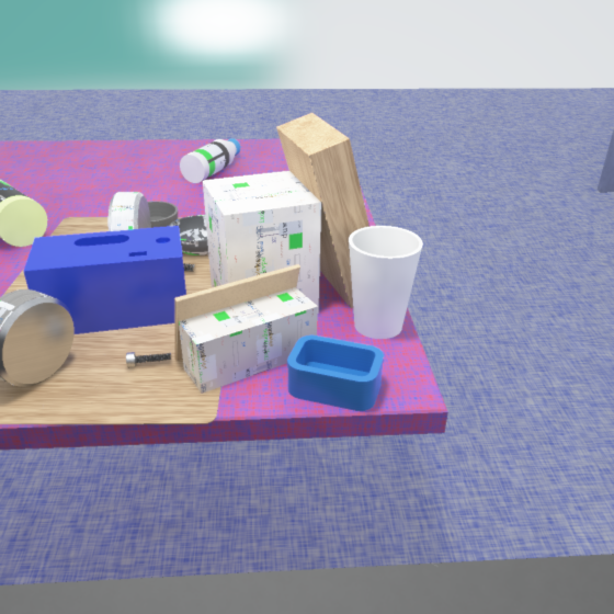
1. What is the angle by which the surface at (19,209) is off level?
about 90°
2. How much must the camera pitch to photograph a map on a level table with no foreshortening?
about 58°
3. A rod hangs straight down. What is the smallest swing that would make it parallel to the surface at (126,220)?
about 34°
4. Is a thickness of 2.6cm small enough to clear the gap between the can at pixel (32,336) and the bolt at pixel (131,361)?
yes
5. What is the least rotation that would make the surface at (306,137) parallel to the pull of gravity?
about 74°
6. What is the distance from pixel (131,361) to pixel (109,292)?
about 8.5cm
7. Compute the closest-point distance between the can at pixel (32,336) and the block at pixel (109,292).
about 2.2cm
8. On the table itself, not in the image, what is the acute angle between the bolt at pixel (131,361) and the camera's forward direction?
about 80°
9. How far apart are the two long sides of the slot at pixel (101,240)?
about 2.2cm
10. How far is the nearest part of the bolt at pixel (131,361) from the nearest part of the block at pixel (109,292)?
about 6.1cm
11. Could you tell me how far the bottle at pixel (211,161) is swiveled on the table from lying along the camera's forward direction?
about 24°
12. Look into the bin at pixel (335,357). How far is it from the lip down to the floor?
about 2.6cm
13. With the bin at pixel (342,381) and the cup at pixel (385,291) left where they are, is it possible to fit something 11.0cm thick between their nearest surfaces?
no
